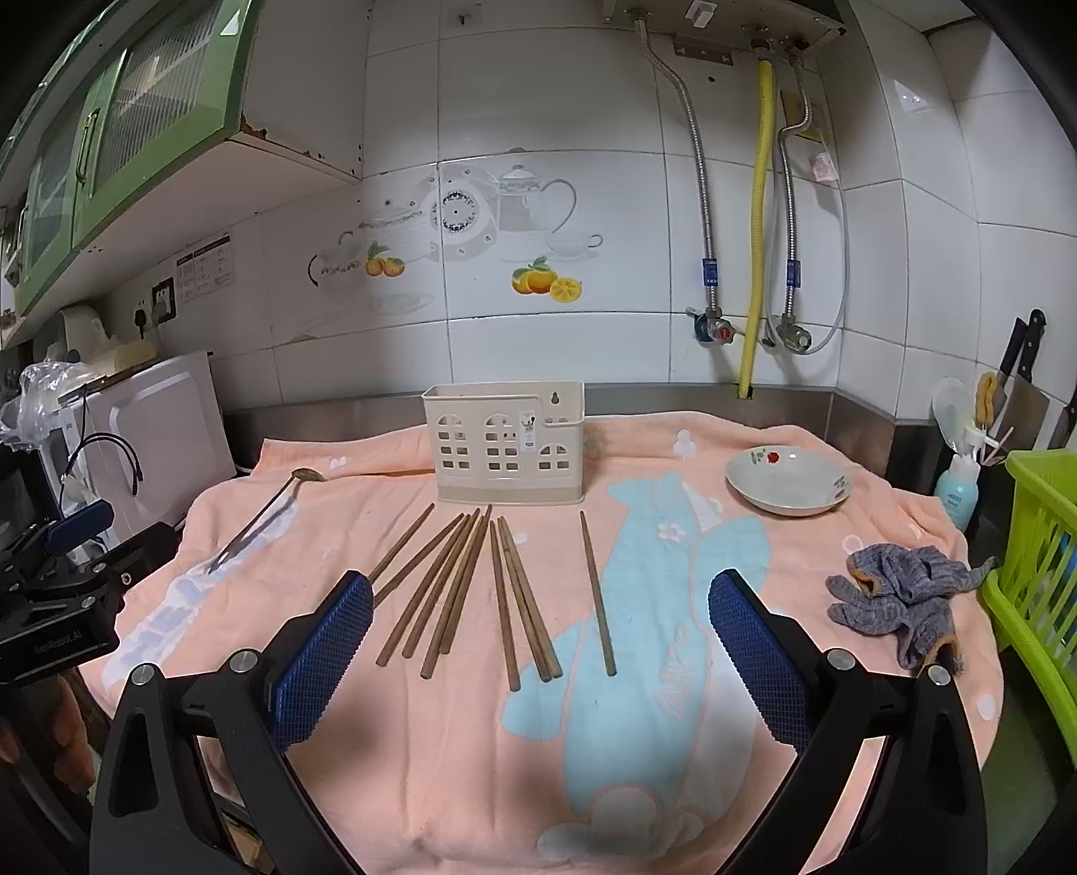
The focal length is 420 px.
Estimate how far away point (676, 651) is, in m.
0.291
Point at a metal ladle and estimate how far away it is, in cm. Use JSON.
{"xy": [306, 474], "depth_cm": 55.5}
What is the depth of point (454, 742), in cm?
22.7
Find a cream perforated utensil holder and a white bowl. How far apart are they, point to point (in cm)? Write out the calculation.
Cream perforated utensil holder: pixel (505, 448), depth ≈ 49.4 cm
White bowl: pixel (788, 482), depth ≈ 50.7 cm
Offset in the image plane ≈ 39.3 cm
Depth offset = 50.7 − 49.4 = 1.3 cm
Total distance = √(offset in the image plane² + depth offset²) = √(39.3² + 1.3²) = 39.3 cm
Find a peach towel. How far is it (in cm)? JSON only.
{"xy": [808, 539], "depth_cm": 39.3}
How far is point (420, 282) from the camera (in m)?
0.559
